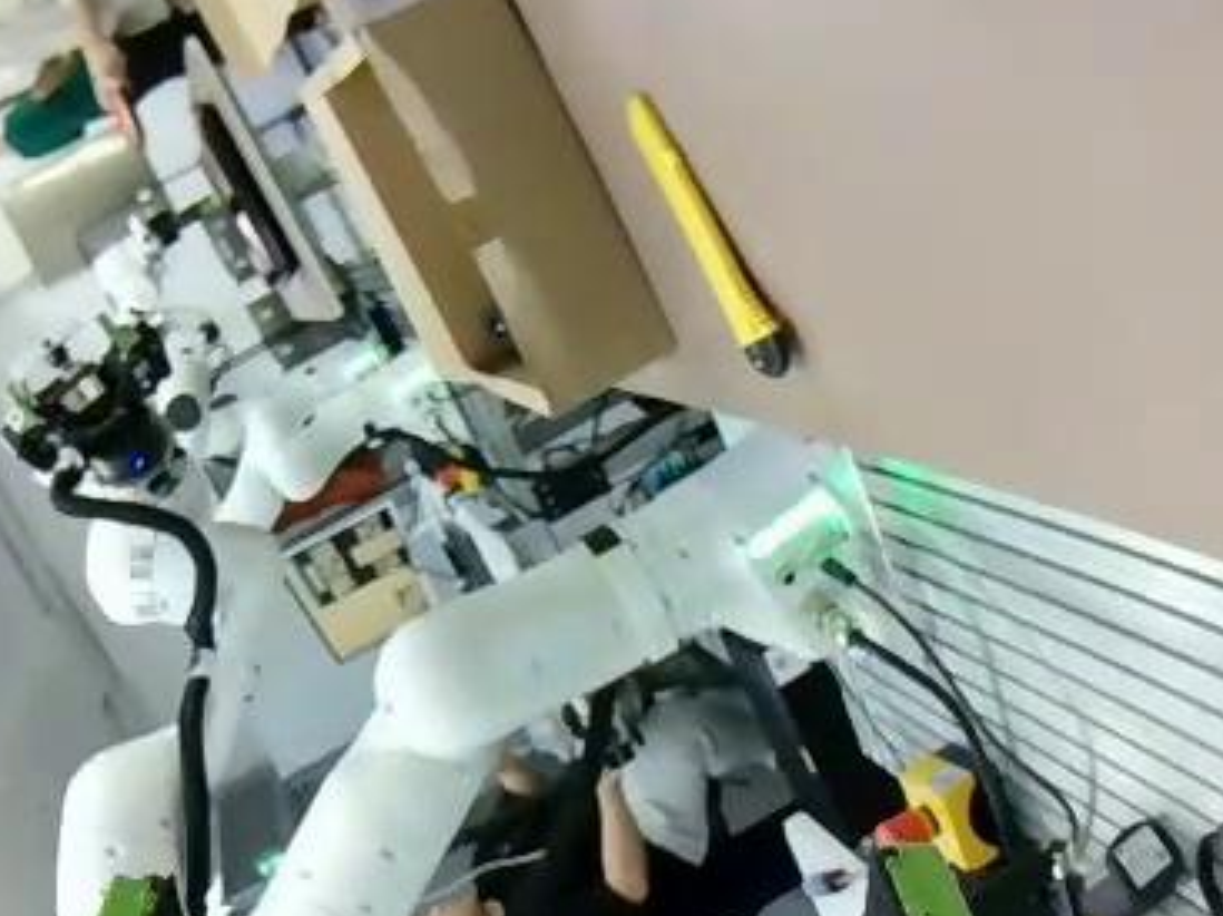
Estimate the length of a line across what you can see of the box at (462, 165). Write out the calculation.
Real size: about 23.4 cm
Opposite edges: (389, 18), (579, 398)
Size in pixels = sqrt((579 - 389)^2 + (398 - 18)^2) = 425 px
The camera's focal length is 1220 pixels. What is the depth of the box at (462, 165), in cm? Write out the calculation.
Distance = focal length * real size / size in pixels = 1220 * 23.4 / 425 = 67.2 cm
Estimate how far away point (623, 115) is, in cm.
57.1
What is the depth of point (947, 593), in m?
0.832
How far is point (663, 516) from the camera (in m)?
0.934
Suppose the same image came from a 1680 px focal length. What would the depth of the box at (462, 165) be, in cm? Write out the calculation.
Distance = focal length * real size / size in pixels = 1680 * 23.4 / 425 = 92.5 cm
